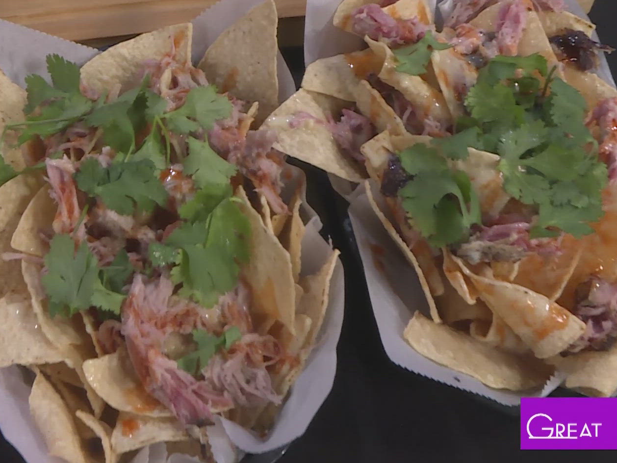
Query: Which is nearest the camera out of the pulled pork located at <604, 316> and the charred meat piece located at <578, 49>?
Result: The pulled pork
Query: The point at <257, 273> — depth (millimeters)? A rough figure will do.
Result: Roughly 343 millimeters
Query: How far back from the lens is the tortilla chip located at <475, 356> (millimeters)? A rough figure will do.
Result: Roughly 347 millimeters
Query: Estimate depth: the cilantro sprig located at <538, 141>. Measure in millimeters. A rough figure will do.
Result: Roughly 355 millimeters
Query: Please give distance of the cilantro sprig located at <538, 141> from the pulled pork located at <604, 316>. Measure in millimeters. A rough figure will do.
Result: Roughly 87 millimeters
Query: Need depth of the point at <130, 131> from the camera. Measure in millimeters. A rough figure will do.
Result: Roughly 357 millimeters
